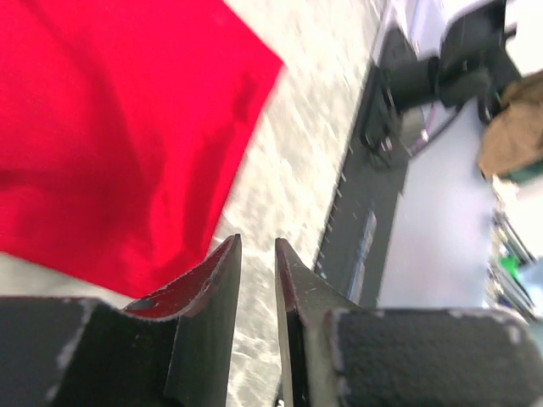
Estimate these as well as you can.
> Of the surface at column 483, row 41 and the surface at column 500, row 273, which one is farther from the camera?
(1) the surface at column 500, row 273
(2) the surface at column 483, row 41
1
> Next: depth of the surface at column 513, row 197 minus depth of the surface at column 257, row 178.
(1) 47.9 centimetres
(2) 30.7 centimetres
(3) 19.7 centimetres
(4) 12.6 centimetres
1
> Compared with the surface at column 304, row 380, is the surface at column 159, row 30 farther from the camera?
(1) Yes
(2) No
1
